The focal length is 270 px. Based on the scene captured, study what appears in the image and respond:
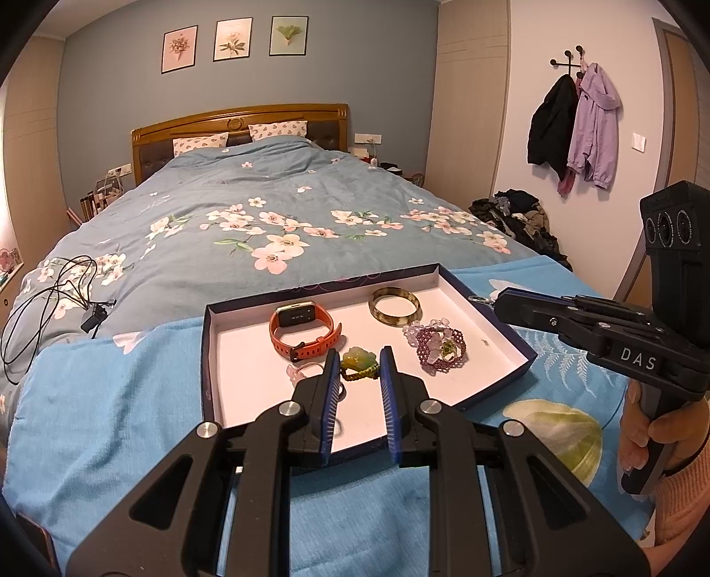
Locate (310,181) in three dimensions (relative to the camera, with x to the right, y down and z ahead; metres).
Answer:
(-0.217, -0.474, 1.166)

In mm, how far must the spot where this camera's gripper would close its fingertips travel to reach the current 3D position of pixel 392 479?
113

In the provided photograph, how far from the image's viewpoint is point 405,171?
8.139 feet

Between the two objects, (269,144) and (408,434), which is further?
(269,144)

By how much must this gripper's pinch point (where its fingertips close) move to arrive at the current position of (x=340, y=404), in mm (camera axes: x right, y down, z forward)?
(-15, 65, 84)

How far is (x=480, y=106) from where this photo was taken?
1642mm

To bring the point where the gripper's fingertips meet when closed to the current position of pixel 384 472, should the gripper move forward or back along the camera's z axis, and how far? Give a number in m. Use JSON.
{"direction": "forward", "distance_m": 0.035}

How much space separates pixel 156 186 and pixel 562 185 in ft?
7.584

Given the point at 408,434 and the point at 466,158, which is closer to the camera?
the point at 408,434

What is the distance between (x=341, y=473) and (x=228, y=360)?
15.3cm

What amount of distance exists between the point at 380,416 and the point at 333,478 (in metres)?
0.066

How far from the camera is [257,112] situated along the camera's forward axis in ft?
5.490

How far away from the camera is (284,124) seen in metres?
1.684

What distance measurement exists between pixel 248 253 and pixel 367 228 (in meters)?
0.368

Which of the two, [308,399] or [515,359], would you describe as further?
[515,359]

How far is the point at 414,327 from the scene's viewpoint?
0.951 ft

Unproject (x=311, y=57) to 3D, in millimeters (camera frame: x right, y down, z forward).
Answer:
(-377, -1827, 1595)

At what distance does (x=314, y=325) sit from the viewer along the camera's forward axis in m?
0.292

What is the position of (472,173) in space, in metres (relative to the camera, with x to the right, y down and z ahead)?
(0.930, -0.917, 1.951)

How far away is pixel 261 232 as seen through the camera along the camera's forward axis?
22.89 inches

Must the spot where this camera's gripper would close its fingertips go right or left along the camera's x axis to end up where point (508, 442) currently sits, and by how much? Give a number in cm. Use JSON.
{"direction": "right", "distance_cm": 4.2}

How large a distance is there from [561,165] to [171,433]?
1777 millimetres

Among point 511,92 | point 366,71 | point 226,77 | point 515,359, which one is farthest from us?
point 366,71

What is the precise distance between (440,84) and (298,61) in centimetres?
128.9

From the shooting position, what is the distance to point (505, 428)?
2.54 inches

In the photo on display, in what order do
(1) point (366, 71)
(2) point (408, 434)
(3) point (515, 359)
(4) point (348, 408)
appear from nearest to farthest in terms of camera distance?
1. (2) point (408, 434)
2. (4) point (348, 408)
3. (3) point (515, 359)
4. (1) point (366, 71)

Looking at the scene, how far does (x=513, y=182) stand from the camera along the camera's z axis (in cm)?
159.7
